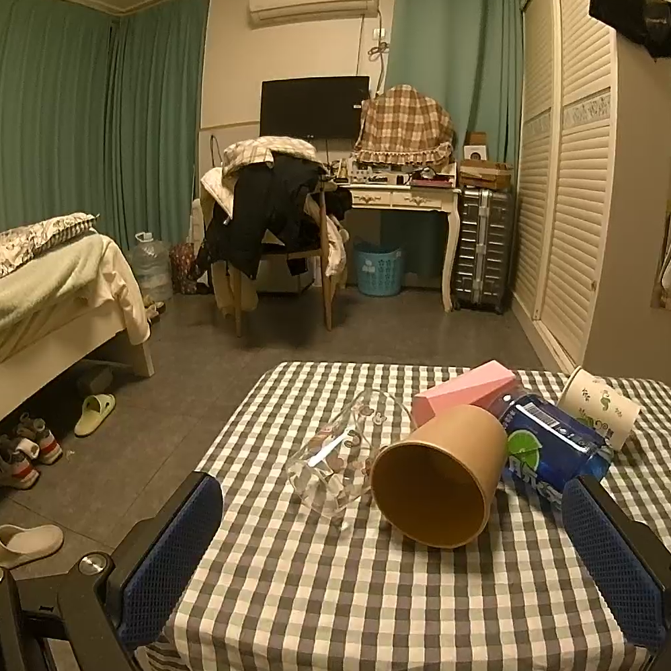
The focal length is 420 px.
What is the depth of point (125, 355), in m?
1.44
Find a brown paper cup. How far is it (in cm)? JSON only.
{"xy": [434, 482], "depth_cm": 32.3}
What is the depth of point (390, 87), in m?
2.21
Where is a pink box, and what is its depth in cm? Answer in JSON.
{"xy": [483, 382], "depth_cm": 39.3}
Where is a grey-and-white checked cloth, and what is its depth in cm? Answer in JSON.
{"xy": [360, 628], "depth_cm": 21.2}
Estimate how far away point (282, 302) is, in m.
2.36
